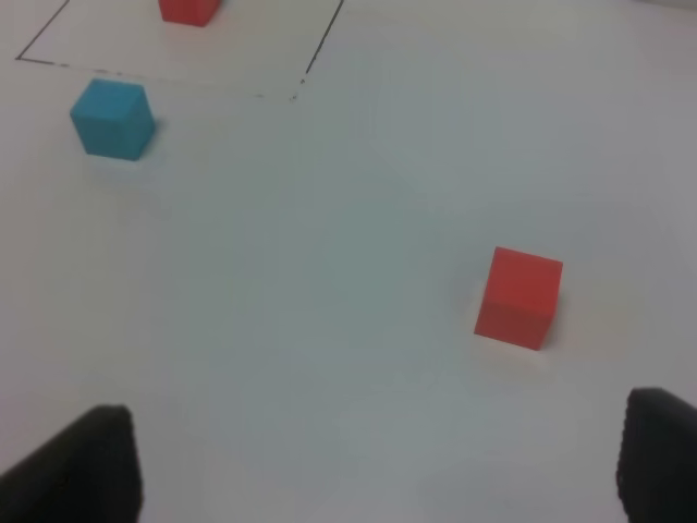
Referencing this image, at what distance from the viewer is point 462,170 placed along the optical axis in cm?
51.2

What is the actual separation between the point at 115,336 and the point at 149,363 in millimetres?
31

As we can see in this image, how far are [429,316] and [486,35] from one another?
32.5cm

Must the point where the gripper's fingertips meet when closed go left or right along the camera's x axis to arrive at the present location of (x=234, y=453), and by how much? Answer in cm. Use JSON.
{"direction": "left", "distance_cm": 6.7}

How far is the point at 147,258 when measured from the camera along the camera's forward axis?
17.78 inches

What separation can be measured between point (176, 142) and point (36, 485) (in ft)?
1.519

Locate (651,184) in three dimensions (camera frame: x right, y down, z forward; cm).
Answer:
(22.7, -5.9, 50.5)

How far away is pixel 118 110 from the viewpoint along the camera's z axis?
1.601ft

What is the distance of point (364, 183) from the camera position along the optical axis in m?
0.500

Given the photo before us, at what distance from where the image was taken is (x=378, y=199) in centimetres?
49.0

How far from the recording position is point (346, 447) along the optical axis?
14.62 inches

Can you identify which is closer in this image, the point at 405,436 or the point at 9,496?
the point at 9,496

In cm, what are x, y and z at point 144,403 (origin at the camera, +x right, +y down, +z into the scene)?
(-11.9, 8.2, 38.5)

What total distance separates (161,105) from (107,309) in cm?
20.5

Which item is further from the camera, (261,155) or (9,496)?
(261,155)

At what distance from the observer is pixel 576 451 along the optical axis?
373mm

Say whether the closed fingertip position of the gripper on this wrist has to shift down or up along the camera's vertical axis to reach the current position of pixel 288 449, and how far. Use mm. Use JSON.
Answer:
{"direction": "down", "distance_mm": 74}

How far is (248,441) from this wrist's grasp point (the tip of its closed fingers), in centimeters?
26.8

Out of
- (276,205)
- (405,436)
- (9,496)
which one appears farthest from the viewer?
(276,205)

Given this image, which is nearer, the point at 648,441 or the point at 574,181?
the point at 648,441

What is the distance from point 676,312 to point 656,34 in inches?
12.79

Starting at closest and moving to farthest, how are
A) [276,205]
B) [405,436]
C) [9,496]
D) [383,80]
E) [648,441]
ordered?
[9,496]
[648,441]
[405,436]
[276,205]
[383,80]

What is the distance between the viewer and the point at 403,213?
0.482 metres

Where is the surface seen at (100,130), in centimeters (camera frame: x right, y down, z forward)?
(-18.4, -9.7, 49.2)

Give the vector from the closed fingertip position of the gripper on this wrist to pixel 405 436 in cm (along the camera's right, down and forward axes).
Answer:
(2.8, 6.8, 25.6)

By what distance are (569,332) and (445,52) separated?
304mm

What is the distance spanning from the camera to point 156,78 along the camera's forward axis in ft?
1.885
